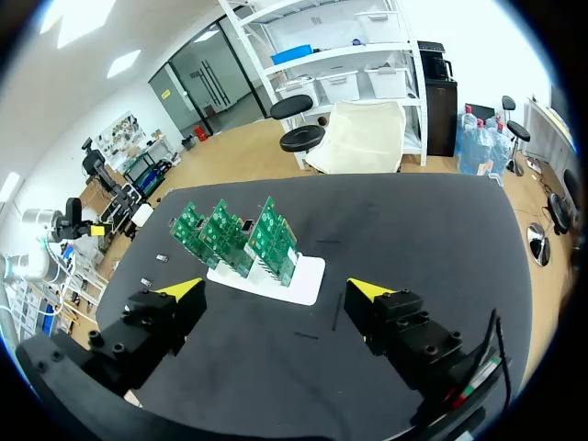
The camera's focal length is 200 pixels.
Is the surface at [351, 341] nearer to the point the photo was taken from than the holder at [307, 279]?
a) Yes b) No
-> a
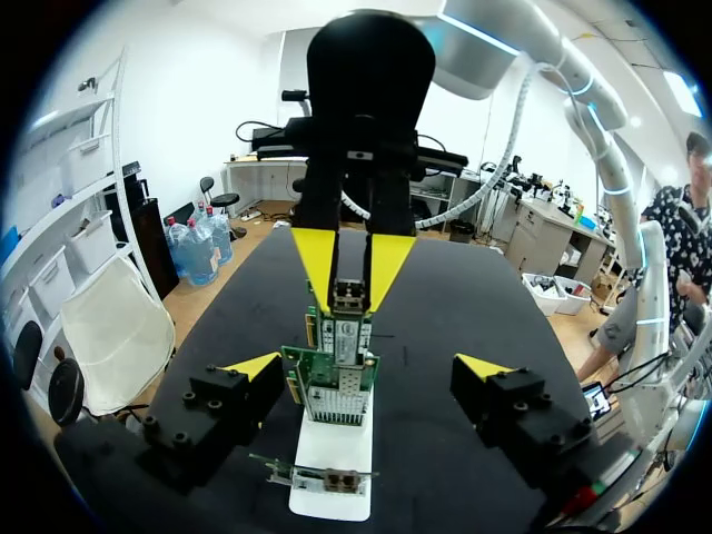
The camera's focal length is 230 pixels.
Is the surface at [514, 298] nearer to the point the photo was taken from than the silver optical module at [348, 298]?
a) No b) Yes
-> a
